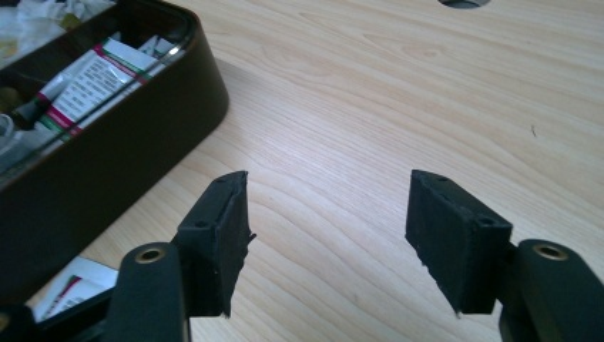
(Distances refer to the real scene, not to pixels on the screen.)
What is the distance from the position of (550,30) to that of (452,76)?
10.1 centimetres

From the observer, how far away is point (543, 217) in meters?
0.168

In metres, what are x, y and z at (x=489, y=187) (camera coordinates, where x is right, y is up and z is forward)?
(0.111, -0.010, 0.182)

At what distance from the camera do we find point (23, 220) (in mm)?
152

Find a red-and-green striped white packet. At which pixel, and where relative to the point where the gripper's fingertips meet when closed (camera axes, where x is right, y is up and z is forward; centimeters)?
[89, 81], offset (-14.4, 6.3, 8.3)

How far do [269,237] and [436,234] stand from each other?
0.113m

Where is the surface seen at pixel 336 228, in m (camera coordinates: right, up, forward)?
(0.020, -0.033, 0.178)

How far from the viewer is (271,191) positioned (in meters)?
0.197

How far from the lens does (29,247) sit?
0.161 meters

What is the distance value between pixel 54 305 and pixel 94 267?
26mm

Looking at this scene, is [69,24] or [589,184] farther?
[69,24]

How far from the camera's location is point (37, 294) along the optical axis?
0.177 m

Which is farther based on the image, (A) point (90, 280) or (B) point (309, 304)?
(A) point (90, 280)

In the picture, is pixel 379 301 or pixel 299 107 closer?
pixel 379 301

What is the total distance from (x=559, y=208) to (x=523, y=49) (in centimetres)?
14.4

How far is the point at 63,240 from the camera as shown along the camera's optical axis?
17.4 centimetres

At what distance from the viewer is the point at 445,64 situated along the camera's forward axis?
0.245m

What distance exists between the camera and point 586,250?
0.157 m
